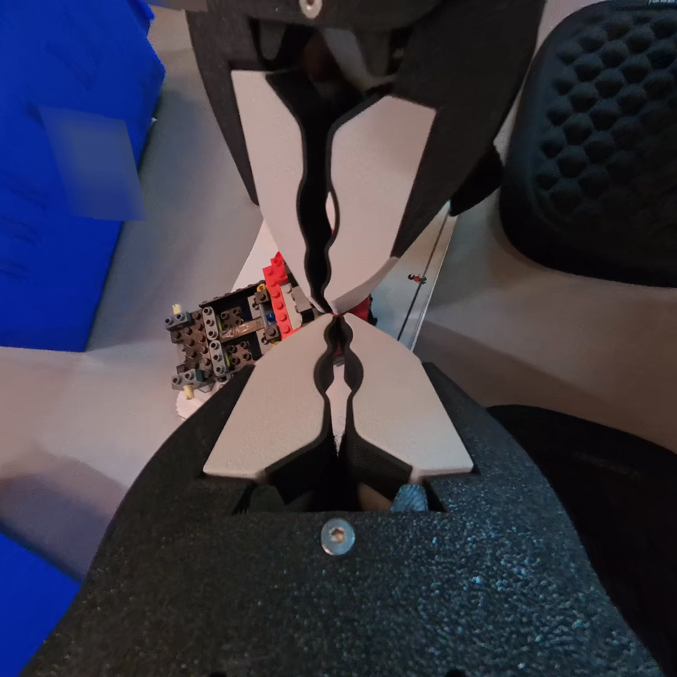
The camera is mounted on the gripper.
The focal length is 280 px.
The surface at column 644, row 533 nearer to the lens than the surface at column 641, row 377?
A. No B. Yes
B.
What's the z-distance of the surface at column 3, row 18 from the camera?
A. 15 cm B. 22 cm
A.
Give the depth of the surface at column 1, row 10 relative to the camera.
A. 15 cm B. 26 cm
A.
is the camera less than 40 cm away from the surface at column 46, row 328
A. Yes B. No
A.
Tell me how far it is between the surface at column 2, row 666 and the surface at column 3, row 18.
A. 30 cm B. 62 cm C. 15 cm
A.
